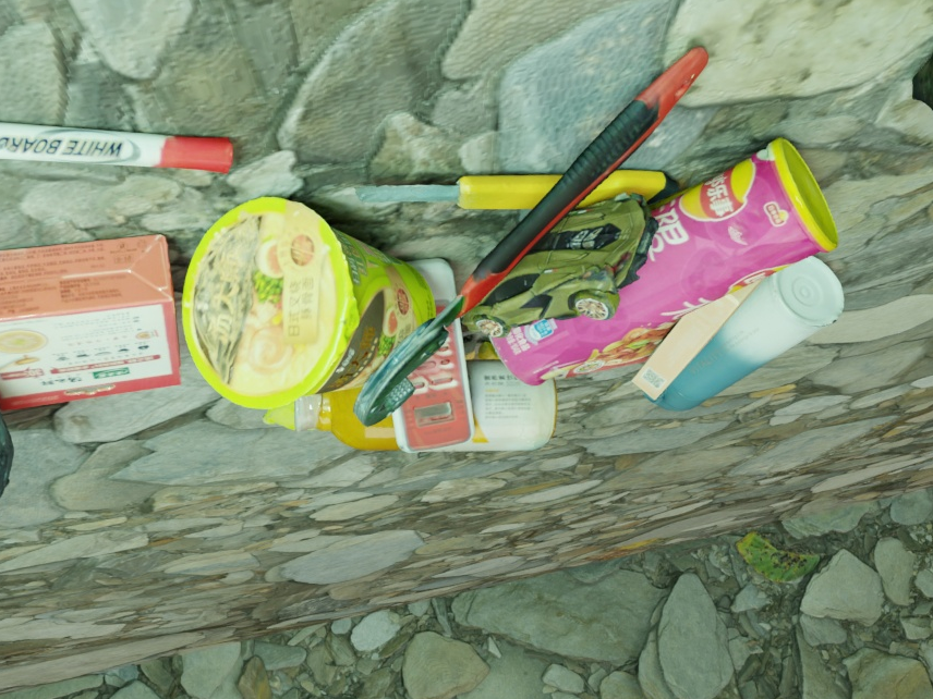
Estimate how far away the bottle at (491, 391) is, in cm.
73.3
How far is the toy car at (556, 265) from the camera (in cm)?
59.6
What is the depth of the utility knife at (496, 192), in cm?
56.7
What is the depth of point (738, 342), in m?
0.829
